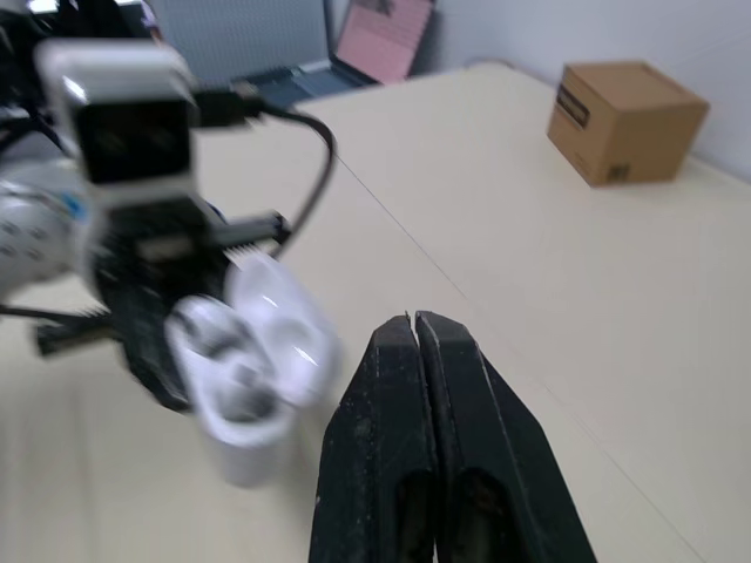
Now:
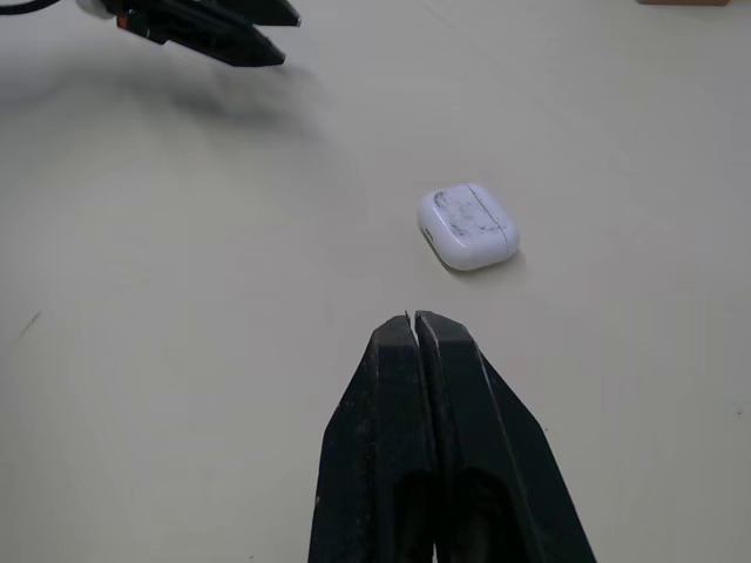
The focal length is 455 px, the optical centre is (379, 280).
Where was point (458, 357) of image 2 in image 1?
on the gripper
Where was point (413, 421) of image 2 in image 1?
on the gripper
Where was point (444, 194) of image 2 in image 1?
hidden
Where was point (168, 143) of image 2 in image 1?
[161, 421]
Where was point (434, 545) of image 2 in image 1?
on the gripper
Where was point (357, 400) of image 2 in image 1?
on the gripper
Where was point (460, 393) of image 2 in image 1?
on the gripper
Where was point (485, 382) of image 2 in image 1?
on the gripper
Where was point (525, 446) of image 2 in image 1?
on the gripper
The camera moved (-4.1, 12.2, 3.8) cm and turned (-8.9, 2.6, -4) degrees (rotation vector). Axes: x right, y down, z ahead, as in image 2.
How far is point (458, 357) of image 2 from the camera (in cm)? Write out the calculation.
Same point in image 1: it moves with the camera, so can't triangulate
Depth by eye ≈ 7.3 cm
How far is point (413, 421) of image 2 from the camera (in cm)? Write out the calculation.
Same point in image 1: it moves with the camera, so can't triangulate
Depth by eye ≈ 6.2 cm
